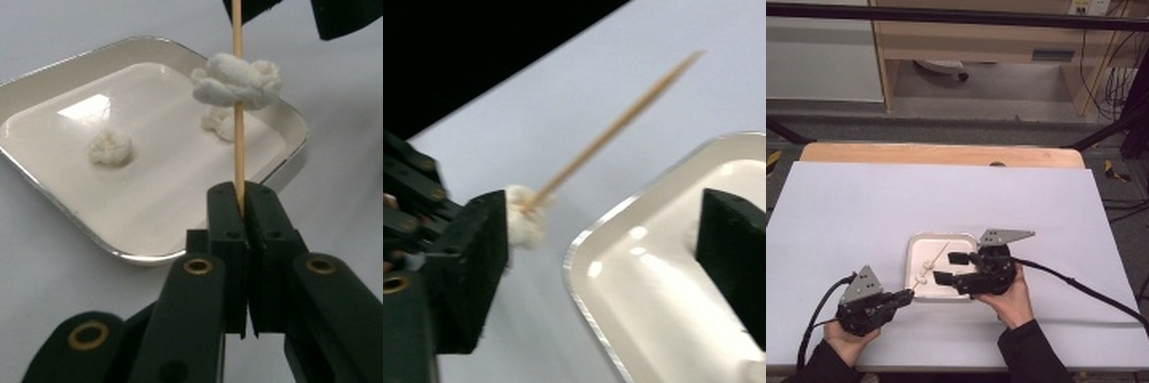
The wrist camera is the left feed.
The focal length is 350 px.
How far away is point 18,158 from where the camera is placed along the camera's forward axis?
0.188 metres

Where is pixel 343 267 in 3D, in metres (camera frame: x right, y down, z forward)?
(0.030, 0.015, 0.068)

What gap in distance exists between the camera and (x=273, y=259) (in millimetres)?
77

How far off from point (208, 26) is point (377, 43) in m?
0.178

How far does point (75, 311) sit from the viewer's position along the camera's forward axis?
14.0 centimetres

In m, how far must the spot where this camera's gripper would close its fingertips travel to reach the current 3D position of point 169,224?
0.063

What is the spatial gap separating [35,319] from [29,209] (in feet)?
0.183

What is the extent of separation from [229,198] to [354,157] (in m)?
0.163

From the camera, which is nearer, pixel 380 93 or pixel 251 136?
pixel 251 136

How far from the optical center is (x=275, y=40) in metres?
0.326

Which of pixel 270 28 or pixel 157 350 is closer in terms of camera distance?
pixel 157 350

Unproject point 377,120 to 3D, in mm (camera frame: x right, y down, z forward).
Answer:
(141, -54, 258)

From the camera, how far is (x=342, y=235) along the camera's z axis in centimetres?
18.1

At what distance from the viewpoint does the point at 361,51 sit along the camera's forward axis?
33.5 cm

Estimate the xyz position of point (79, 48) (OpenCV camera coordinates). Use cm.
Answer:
(-8.8, -11.2, 27.2)

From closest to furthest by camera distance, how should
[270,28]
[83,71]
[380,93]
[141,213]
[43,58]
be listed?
[141,213] < [83,71] < [43,58] < [380,93] < [270,28]

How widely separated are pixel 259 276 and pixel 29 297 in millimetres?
105

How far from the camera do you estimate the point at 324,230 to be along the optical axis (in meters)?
0.182

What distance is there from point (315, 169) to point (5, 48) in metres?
0.238

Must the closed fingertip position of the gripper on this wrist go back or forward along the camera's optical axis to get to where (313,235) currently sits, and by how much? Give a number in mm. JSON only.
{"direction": "forward", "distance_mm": 67}

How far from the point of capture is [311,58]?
12.29 inches

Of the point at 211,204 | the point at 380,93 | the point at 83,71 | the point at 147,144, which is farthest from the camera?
the point at 380,93

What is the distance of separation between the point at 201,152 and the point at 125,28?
16.8 cm

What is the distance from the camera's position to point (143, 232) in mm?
166

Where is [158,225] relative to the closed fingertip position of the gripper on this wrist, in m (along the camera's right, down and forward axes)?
(-0.029, 0.009, 0.057)

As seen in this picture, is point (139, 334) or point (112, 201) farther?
point (112, 201)

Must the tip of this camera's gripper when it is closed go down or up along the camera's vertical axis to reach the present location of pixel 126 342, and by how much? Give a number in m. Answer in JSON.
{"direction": "down", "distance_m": 0.018}
